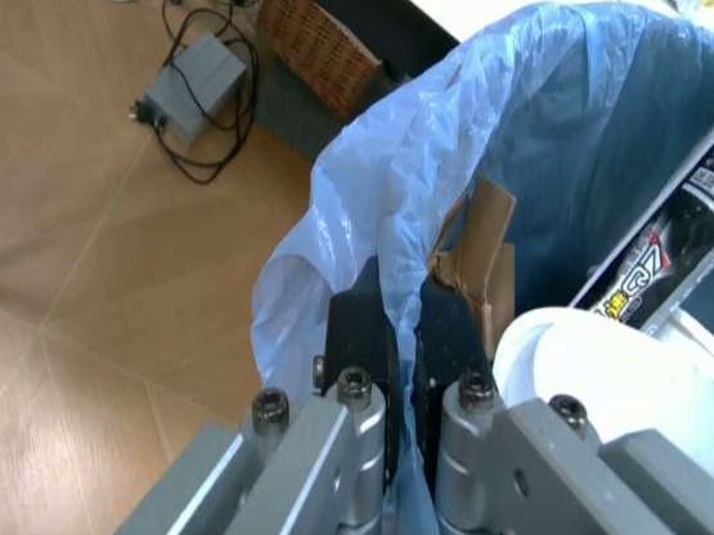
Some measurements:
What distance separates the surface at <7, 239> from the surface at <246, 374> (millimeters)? It comes to 477 millimeters.
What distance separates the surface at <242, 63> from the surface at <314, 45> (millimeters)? It comes to 225 millimeters.
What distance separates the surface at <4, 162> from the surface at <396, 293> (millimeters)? It comes to 1009 millimeters.
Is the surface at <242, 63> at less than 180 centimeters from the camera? yes
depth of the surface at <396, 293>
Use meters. About 0.107 meters from the camera.
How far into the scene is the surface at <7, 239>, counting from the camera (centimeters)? Maybe 77.1 centimeters.
